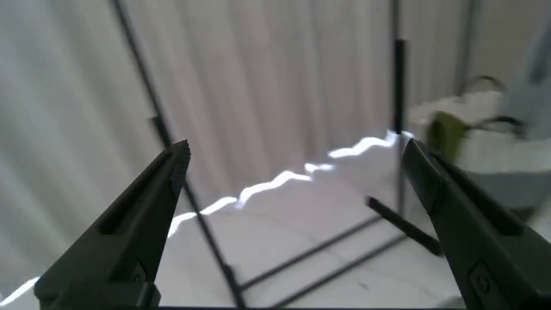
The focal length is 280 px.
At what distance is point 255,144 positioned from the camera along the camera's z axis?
155.4cm

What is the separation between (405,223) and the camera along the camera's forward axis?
115.1 centimetres

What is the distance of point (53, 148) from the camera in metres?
1.193

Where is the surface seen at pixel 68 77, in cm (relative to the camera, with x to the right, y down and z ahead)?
(-82.6, -31.2, 110.7)

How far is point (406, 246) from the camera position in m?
1.079

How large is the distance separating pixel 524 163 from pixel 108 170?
1.610 meters

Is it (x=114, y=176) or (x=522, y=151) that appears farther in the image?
(x=114, y=176)

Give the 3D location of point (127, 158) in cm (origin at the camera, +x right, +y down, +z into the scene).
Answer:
(-68.7, 1.0, 130.3)

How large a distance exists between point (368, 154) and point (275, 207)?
0.704 metres

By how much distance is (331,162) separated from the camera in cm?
172.7

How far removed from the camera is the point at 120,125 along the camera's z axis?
125.1 centimetres

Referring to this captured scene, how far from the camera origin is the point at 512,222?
136 mm

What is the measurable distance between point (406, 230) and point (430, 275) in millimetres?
209

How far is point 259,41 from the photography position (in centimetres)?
135.8

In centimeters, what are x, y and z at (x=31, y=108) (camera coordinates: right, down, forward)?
(-97.5, -18.8, 110.7)

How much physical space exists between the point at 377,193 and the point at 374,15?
3.196 feet

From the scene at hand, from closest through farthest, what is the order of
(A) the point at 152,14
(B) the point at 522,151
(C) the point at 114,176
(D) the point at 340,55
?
(B) the point at 522,151, (A) the point at 152,14, (C) the point at 114,176, (D) the point at 340,55

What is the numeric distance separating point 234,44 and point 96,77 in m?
0.610

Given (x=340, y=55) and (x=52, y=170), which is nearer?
(x=52, y=170)

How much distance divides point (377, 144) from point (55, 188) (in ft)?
5.842

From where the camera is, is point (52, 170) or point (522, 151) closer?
point (522, 151)

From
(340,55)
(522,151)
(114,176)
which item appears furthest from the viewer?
(340,55)

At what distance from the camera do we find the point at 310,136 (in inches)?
64.90
